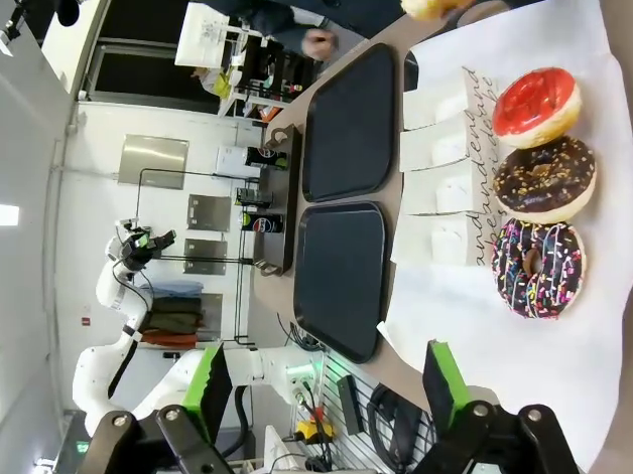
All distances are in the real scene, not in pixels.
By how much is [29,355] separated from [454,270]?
3650mm

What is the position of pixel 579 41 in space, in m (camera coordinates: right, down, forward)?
(0.249, -0.188, 0.245)

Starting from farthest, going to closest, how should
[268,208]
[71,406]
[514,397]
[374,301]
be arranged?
[71,406] → [268,208] → [374,301] → [514,397]

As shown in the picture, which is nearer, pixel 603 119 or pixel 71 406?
pixel 603 119

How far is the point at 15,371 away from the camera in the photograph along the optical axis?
7.207ft

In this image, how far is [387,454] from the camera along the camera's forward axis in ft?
2.257

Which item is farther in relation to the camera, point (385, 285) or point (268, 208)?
point (268, 208)

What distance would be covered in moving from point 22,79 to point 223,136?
2.238m

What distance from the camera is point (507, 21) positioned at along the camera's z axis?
12.76 inches

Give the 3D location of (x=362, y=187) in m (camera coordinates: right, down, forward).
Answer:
(0.078, -0.084, 0.614)

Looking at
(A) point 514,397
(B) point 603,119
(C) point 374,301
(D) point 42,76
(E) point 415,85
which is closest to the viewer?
(B) point 603,119

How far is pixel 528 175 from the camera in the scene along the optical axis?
261 millimetres

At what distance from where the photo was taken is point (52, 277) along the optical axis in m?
3.095

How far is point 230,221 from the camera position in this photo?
12.836 feet

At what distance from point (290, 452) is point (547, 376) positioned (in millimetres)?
1101

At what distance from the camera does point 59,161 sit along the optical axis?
9.794ft

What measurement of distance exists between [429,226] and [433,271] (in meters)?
0.057

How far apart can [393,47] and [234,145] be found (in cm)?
354.9

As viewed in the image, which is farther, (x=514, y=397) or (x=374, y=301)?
(x=374, y=301)

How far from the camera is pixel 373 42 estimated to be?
60.6cm

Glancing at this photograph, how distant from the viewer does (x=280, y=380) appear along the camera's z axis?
1.034 meters

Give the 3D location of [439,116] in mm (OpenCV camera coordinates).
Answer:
(157, -155, 431)

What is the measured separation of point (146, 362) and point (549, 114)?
13.901 feet
